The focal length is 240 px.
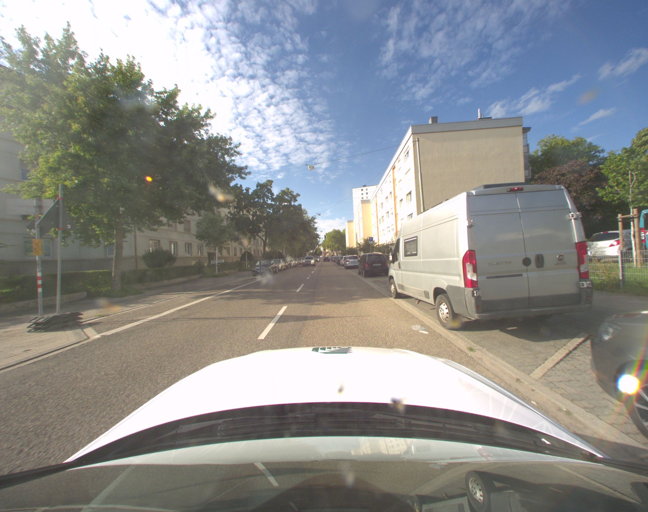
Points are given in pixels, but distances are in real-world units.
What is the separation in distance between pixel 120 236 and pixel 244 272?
55.5ft

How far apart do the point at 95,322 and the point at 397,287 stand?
8.46 metres

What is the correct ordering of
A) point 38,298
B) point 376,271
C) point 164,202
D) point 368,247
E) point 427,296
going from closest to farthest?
point 427,296 → point 38,298 → point 164,202 → point 376,271 → point 368,247

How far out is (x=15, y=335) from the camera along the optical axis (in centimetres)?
531

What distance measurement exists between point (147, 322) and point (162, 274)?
39.9 feet

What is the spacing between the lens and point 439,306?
494 centimetres

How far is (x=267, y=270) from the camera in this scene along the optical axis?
21.7 meters

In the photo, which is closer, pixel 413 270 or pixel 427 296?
pixel 427 296

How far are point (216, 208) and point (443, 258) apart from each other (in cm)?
1146

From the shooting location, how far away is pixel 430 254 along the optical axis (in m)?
5.16

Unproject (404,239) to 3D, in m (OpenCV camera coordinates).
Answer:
(2.11, -0.40, 6.72)

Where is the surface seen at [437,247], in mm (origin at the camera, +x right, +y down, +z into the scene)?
(2137, -138, 4770)

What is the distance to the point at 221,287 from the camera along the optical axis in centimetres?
1391

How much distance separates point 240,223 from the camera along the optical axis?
4006 centimetres

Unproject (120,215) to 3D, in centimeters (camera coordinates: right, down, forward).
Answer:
(-1008, -187, 1176)

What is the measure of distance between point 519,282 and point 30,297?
15.0 m

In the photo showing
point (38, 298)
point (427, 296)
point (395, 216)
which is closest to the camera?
point (427, 296)

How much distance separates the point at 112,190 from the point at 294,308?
8.69 metres

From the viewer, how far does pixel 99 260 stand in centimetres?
2248

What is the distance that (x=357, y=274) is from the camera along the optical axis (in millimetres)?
18900

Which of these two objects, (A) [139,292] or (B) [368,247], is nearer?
(A) [139,292]

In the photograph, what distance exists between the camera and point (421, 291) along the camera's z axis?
5.74 metres

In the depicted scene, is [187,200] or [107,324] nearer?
[107,324]
